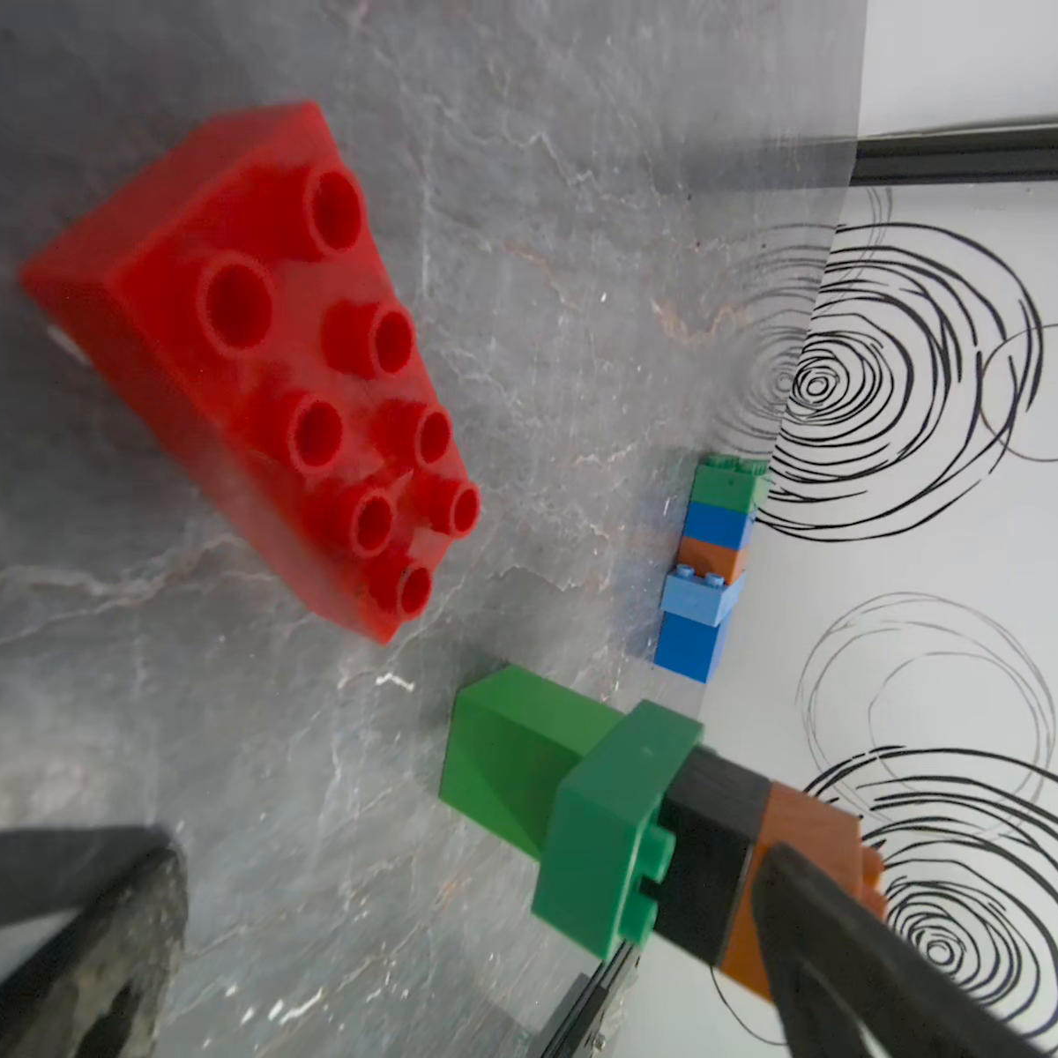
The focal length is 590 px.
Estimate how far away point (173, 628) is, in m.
0.086
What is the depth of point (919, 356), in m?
0.585
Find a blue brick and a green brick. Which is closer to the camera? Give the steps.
Blue brick: pixel (691, 644), depth ≈ 34.8 cm
Green brick: pixel (608, 846), depth ≈ 12.3 cm
Comparison: 12.3 < 34.8
Closer to the camera: green brick
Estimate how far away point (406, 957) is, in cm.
17.7
